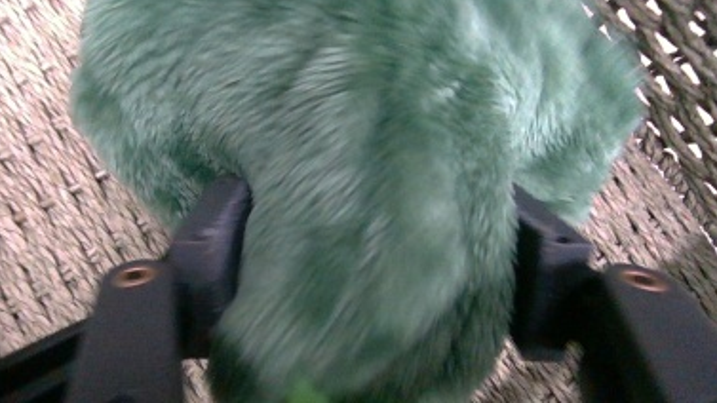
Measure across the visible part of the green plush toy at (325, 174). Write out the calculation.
Actual span ≈ 13.7 cm
Edges: (116, 174), (605, 174)
Span in pixels = 605 - 116 = 489 px
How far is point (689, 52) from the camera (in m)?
0.133
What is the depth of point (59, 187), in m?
0.156
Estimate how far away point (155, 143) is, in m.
0.101
